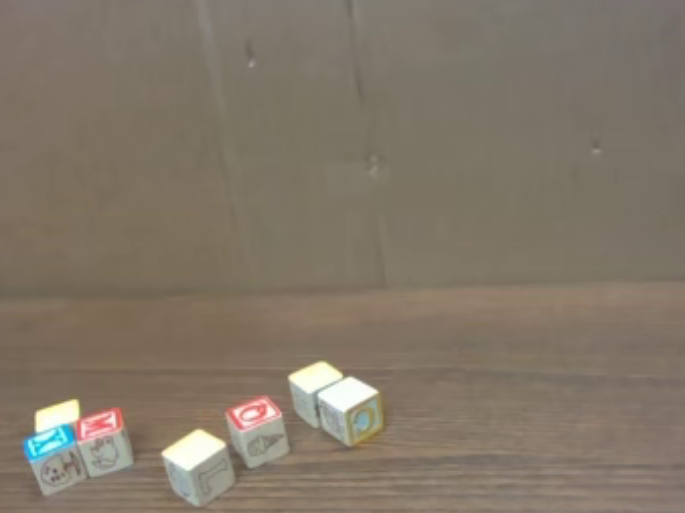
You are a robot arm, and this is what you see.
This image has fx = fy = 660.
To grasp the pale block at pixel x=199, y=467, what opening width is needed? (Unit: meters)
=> about 0.042 m
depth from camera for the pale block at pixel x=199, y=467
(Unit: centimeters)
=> about 38.9 cm
